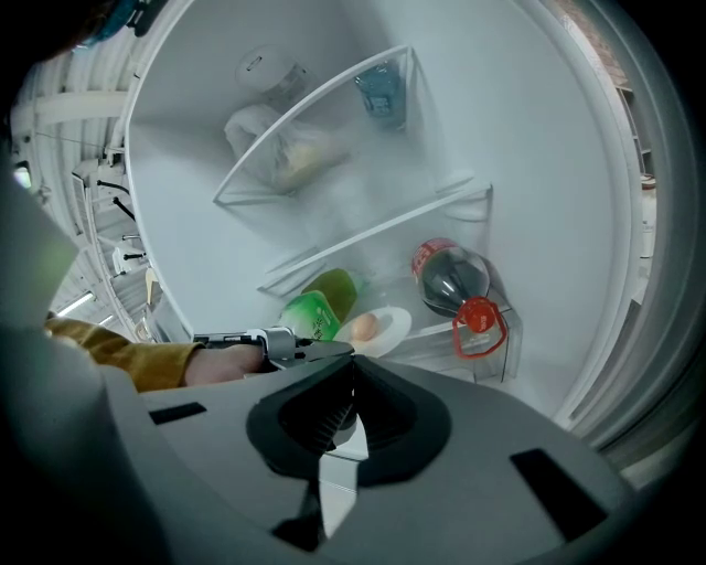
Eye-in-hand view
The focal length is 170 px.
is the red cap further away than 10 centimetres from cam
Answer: yes
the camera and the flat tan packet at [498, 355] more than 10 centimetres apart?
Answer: I don't see a flat tan packet.
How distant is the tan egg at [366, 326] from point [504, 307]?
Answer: 21.3 centimetres
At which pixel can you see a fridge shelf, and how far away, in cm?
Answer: [441, 344], 23.4 centimetres
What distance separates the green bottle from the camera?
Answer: 29.5 centimetres
